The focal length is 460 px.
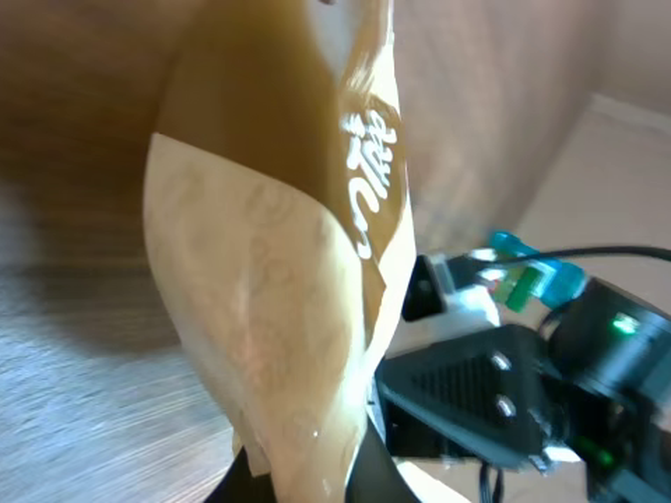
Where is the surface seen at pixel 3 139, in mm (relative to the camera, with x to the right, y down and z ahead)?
(-61, -21, 81)

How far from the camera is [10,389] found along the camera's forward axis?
4.24 inches

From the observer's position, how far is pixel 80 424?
0.441 ft

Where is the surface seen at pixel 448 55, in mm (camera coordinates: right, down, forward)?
(55, -97, 225)

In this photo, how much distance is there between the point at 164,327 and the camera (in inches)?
5.75

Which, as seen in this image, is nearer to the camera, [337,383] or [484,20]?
[337,383]

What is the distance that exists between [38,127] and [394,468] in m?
0.09

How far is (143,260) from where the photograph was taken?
12.4cm

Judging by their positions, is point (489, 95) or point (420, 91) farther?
point (489, 95)

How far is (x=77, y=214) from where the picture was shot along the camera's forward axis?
3.96 inches

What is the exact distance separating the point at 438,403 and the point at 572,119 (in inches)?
27.95

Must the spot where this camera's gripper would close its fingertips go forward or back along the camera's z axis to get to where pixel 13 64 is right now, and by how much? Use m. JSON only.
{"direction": "back", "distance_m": 0.019}

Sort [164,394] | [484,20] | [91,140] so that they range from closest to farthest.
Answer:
[91,140] < [164,394] < [484,20]

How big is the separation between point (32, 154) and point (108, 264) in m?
0.04

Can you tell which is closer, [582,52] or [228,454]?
[228,454]

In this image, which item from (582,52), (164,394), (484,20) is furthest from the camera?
(582,52)

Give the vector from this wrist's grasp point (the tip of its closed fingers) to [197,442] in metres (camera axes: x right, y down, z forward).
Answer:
(-0.059, 0.054, 0.111)

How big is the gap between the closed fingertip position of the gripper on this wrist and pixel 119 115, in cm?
7.7

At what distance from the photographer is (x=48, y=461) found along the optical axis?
0.430 ft

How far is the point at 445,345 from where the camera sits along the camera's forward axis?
0.704ft

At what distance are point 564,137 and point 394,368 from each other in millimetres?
731

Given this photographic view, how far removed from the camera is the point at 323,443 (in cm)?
6.7

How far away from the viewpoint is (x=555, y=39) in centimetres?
39.1

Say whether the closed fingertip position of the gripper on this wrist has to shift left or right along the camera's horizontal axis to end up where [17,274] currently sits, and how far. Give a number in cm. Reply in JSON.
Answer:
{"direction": "left", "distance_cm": 6.4}

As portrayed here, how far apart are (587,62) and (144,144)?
0.64m

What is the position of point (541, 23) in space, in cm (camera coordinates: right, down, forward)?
(14.9, -16.5, 33.2)
